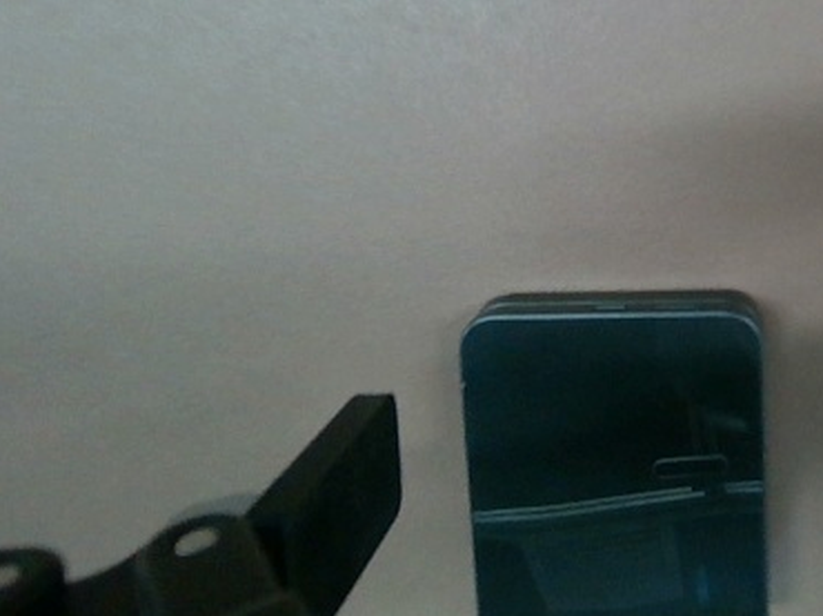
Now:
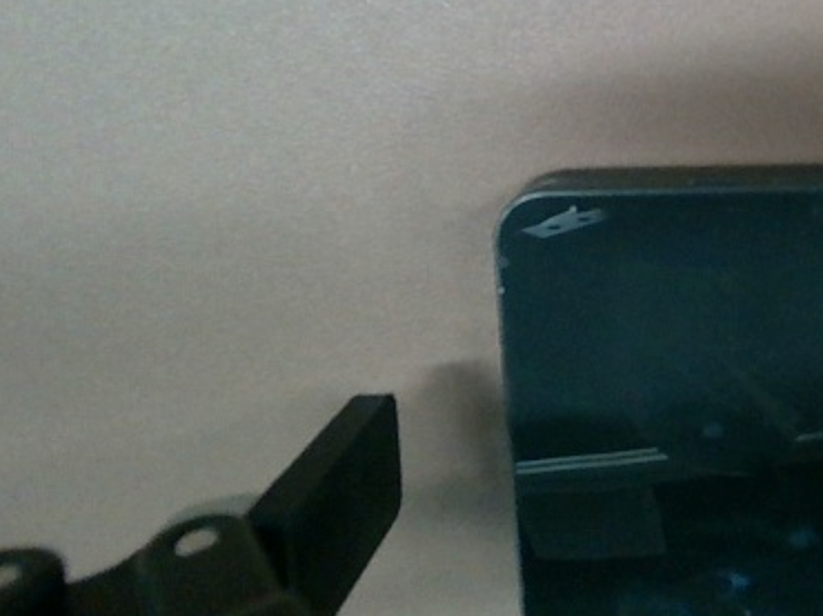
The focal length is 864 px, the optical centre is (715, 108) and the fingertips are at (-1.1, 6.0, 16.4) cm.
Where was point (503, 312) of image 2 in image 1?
[465, 400]
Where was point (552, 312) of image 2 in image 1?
[503, 401]
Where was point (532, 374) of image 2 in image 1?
[488, 448]
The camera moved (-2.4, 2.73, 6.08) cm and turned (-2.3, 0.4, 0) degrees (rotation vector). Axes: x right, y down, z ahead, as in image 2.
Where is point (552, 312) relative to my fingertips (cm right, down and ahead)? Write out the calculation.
Same point in image 1: (503, 401)
Lens distortion: small
With the camera's turn undone = (503, 401) rotated by (2.3, -0.4, 0) degrees = (499, 363)
Parallax in x = 499 - 552 = -53 px
Pixels from centre = 499 - 715 = -216 px
Depth = (focal length * move right - pixels from centre * move ahead) / parallax = (864 * (-2.4) - (-216) * 6.08) / (-53) = (-2073.6 - (-1313.28)) / (-53) = -760.32 / (-53) = 14.3 cm
Right of the camera = (x - centre x) * depth / focal length = (552 - 715) * 14.3 / 864 = -2.7 cm
Down from the camera = (y - centre y) * depth / focal length = (312 - 108) * 14.3 / 864 = 3.4 cm
From the fingertips = (right, down, depth) - fingertips = (-2.7, 3.4, 14.3) - (-1.1, 6.0, 16.4) = (-1.6, -2.6, -2.1) cm
Would closing now pinch that exact spot? no
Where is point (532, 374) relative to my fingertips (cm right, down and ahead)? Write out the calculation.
Same point in image 1: (488, 448)
Lens distortion: small
With the camera's turn undone = (488, 448) rotated by (2.3, -0.4, 0) degrees = (485, 409)
Parallax in x = 485 - 532 = -47 px
Pixels from centre = 485 - 715 = -230 px
Depth = (focal length * move right - pixels from centre * move ahead) / parallax = (864 * (-2.4) - (-230) * 6.08) / (-47) = (-2073.6 - (-1398.4)) / (-47) = -675.2 / (-47) = 14.4 cm
Right of the camera = (x - centre x) * depth / focal length = (532 - 715) * 14.4 / 864 = -3.1 cm
Down from the camera = (y - centre y) * depth / focal length = (374 - 108) * 14.4 / 864 = 4.4 cm
From the fingertips = (right, down, depth) - fingertips = (-3.1, 4.4, 14.4) - (-1.1, 6.0, 16.4) = (-2.0, -1.6, -2.0) cm
Would closing now pinch that exact spot? maybe
